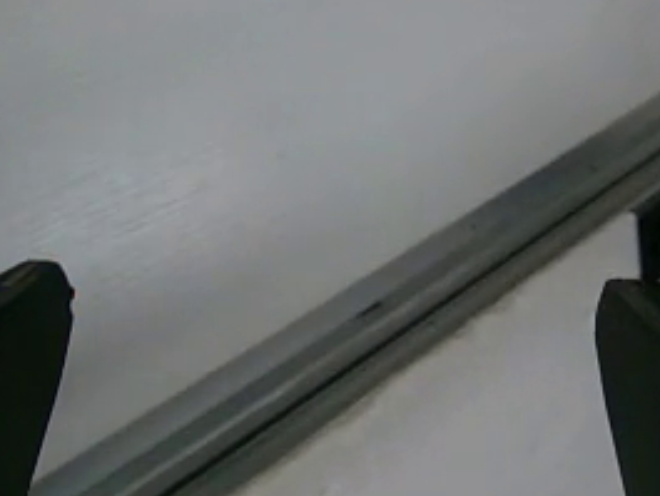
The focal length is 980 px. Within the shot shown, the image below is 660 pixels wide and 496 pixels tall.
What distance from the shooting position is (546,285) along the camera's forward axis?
1.475ft

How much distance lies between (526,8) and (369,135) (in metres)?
0.104

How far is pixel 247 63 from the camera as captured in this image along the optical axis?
31.9cm

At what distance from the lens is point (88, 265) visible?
0.968ft

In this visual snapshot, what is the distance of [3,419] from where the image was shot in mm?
130

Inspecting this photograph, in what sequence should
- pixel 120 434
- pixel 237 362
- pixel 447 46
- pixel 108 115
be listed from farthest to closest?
pixel 447 46, pixel 237 362, pixel 120 434, pixel 108 115

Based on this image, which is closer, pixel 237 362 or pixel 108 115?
pixel 108 115

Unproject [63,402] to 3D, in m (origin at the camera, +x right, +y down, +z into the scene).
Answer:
(-0.079, 0.046, 0.299)

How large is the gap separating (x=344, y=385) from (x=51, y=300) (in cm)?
24.1

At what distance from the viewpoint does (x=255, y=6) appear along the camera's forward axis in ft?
1.039

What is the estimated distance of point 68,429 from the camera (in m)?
0.302

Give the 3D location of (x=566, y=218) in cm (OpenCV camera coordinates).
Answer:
(11.3, -1.5, 46.5)

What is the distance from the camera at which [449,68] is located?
385 millimetres

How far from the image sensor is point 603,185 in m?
0.478

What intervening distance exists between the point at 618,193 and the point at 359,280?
176 millimetres

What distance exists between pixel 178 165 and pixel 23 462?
7.08 inches

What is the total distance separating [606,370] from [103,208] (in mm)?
187

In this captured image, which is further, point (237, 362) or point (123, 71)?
point (237, 362)

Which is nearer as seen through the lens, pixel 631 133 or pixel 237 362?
pixel 237 362

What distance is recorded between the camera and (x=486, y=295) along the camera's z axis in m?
0.428

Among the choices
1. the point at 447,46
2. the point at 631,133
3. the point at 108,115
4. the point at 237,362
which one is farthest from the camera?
the point at 631,133

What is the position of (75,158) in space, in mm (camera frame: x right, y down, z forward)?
(-73, -26, 285)

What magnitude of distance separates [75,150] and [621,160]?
297 millimetres
